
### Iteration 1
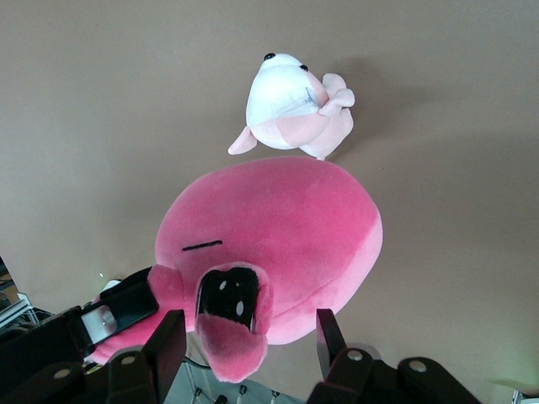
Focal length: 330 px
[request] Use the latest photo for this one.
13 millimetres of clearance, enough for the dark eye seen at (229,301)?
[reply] No

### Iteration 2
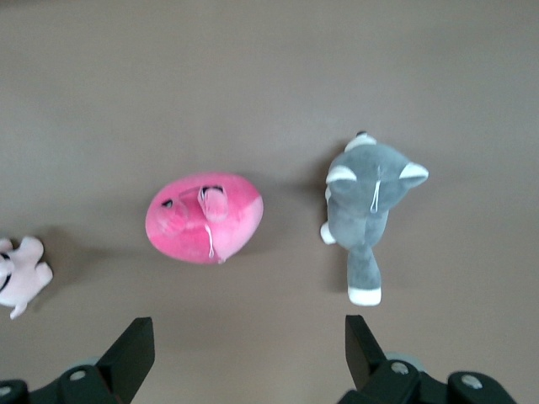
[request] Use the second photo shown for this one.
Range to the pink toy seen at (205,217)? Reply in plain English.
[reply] In camera coordinates, the pink toy seen at (205,217) has a depth of 446 millimetres.
